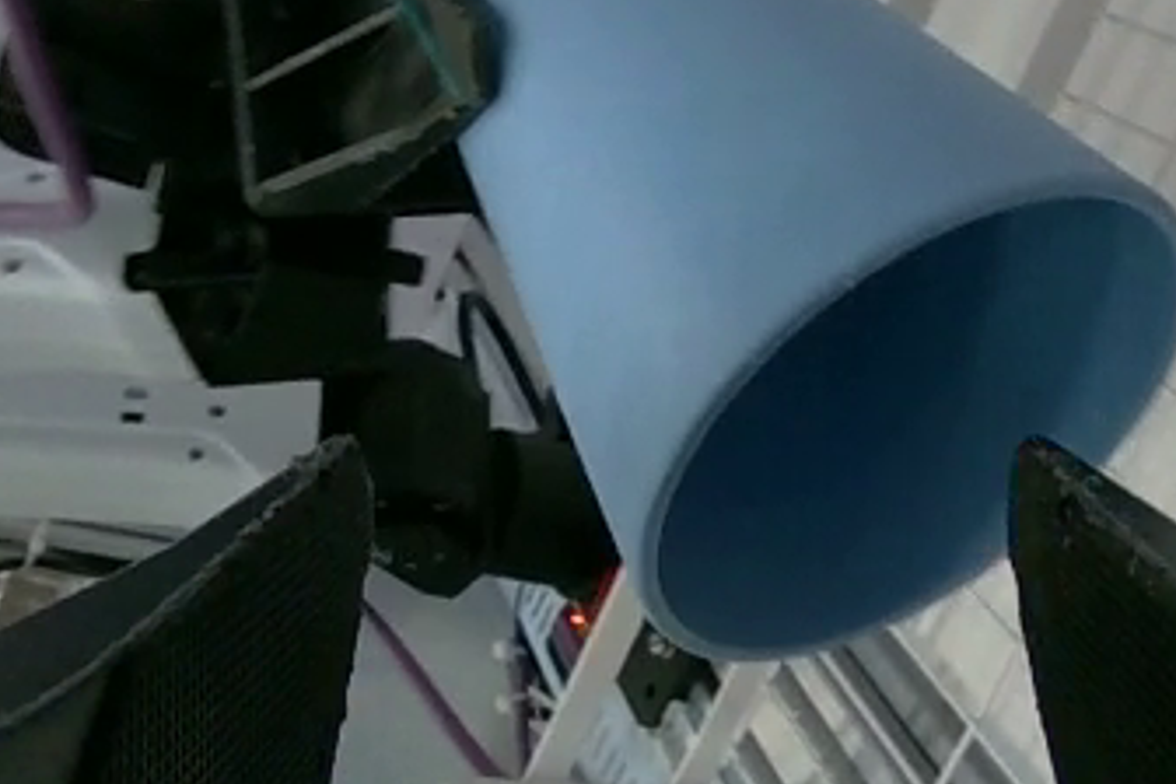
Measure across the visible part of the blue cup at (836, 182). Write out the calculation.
Actual size ≈ 7.2 cm
Opposite edges: (525, 307), (1025, 107)
Size in pixels = √((1025 - 525)² + (307 - 107)²) = 539 px
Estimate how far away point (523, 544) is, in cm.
56.0
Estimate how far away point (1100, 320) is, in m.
0.193
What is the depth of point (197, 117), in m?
0.351
